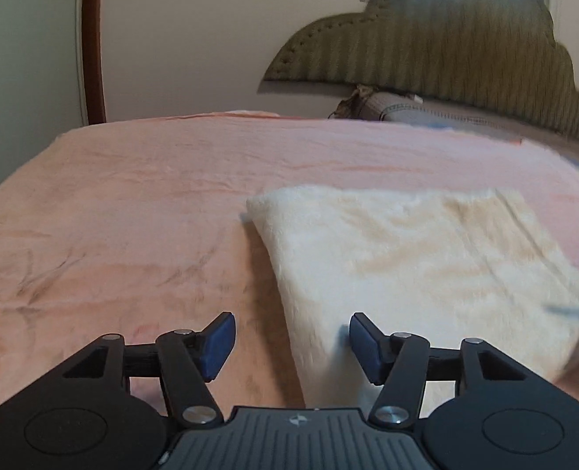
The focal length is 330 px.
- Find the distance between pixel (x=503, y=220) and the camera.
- 27.8 centimetres
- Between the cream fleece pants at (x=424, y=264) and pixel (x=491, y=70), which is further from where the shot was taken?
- Pixel (x=491, y=70)
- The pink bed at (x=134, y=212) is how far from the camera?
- 30.0 centimetres
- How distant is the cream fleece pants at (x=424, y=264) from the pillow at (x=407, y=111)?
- 93.0 centimetres
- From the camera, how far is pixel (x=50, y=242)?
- 24.4 centimetres
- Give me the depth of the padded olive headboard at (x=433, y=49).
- 119.5 centimetres
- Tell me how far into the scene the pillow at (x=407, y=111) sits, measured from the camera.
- 100.1 centimetres
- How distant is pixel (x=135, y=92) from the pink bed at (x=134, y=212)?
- 120.6 centimetres
